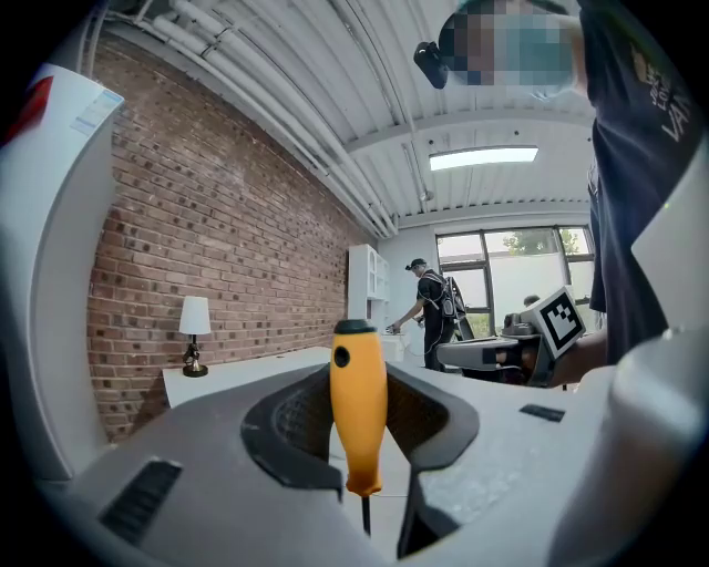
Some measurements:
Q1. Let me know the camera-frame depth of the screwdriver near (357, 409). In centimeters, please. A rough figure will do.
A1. 7 centimeters.

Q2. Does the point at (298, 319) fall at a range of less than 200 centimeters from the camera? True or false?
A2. True.

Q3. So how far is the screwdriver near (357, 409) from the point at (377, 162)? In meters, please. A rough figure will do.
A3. 2.50 meters.

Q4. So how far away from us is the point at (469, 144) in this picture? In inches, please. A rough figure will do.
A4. 56 inches.

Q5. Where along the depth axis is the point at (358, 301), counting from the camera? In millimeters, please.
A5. 2025 millimeters.

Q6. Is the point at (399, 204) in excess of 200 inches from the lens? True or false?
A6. False.

